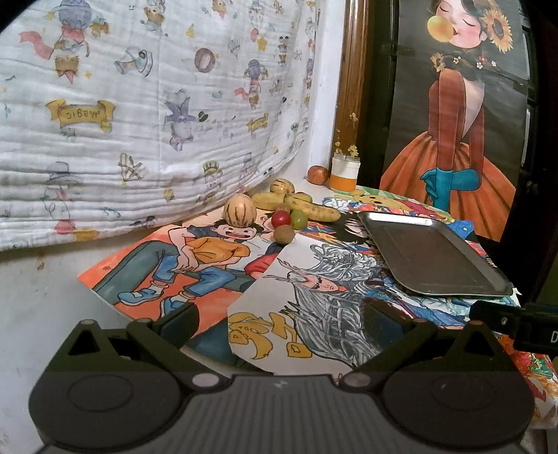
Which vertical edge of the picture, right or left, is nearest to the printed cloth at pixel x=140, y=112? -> Left
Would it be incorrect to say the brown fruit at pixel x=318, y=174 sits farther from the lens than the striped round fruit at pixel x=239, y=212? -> No
